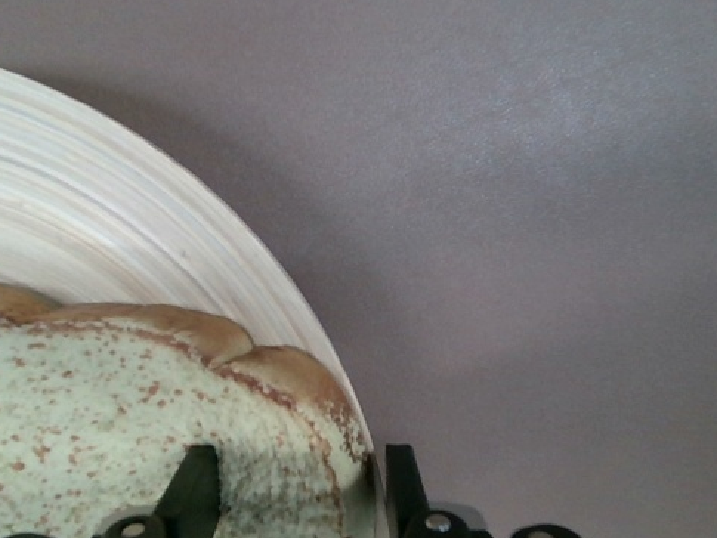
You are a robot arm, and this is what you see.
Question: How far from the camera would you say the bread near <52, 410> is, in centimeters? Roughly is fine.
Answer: about 14cm

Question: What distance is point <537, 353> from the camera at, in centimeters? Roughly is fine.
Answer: about 21cm

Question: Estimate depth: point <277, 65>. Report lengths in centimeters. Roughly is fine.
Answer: about 19cm

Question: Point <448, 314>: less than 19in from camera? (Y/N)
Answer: Y

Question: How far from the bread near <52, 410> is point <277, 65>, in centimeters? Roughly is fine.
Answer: about 12cm

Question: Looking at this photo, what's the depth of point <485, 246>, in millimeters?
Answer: about 201mm

